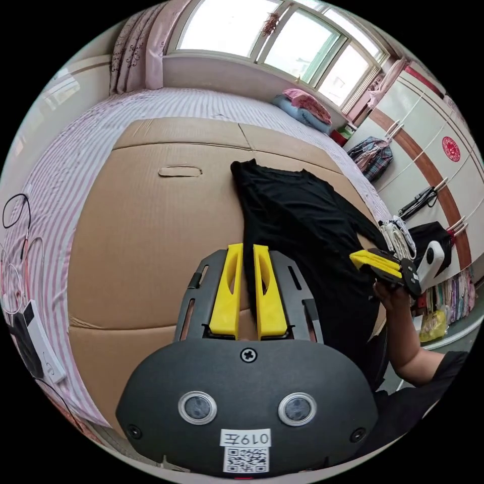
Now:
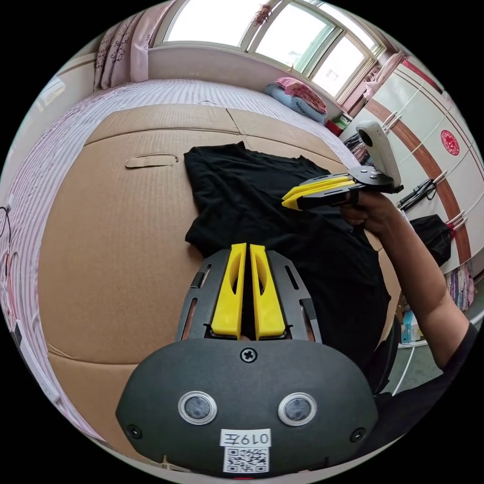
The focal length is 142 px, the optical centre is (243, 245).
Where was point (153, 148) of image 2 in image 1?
[180, 160]
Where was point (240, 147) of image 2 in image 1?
[252, 164]
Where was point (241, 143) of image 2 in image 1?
[253, 160]
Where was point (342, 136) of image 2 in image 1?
[346, 146]
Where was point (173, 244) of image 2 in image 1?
[203, 238]
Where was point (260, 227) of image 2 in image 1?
[267, 228]
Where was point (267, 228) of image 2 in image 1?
[272, 230]
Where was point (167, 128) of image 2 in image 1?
[189, 142]
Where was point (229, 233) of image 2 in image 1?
[244, 232]
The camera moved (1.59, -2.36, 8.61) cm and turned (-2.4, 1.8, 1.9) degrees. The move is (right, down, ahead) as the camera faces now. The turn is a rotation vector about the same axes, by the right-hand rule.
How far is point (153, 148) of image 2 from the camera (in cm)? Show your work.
Same point in image 1: (180, 160)
Lens distortion: too large to triangulate
Depth ≈ 28.3 cm
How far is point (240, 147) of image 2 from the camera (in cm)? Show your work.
Same point in image 1: (252, 164)
Lens distortion: too large to triangulate
Depth ≈ 36.2 cm
